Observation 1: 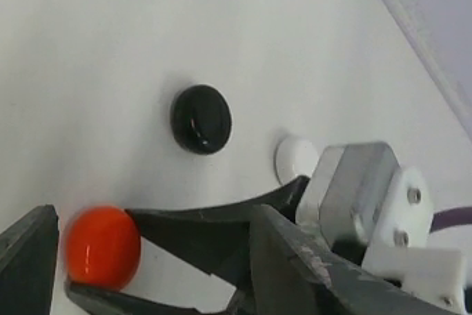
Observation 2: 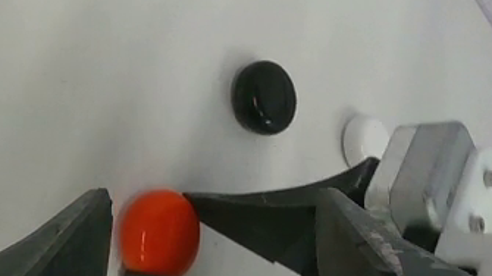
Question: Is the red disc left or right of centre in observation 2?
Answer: left

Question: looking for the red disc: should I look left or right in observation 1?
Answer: left

